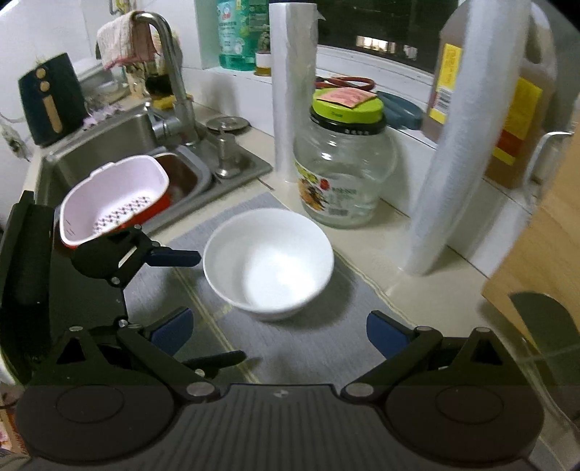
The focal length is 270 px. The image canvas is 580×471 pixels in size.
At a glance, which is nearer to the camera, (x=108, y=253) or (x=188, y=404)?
(x=188, y=404)

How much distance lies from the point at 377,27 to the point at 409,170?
0.262 m

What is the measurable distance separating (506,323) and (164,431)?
1.113 ft

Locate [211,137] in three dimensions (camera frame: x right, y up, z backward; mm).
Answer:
(-129, 207, -469)

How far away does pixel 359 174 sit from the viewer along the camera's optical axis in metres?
0.251

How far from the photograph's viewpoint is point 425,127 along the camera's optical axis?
259 millimetres

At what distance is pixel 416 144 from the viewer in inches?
10.34

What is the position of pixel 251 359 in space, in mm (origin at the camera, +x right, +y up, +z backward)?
(-25, -95, -216)

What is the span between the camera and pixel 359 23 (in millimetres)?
322

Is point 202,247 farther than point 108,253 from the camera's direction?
Yes

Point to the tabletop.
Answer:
[381,246]

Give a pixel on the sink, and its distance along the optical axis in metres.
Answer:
[109, 145], 0.662 metres

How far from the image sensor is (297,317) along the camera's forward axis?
0.792 ft

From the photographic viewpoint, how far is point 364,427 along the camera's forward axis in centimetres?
4.2

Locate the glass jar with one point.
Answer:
(344, 170)

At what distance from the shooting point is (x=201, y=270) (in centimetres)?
27.9

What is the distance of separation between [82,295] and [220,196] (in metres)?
0.240

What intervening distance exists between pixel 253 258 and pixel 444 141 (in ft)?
0.672

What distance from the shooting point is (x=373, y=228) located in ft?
1.037

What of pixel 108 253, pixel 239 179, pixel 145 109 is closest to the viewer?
pixel 108 253
